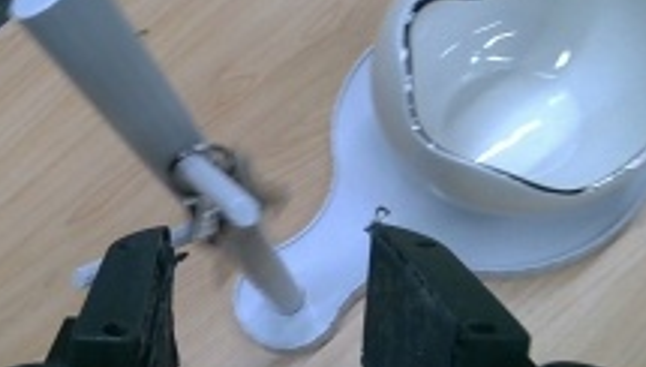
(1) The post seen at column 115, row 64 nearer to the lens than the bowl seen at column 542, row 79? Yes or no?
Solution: yes
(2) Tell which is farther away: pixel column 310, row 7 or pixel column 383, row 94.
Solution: pixel column 310, row 7
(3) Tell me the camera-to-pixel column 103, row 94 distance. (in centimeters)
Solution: 15.5 centimetres
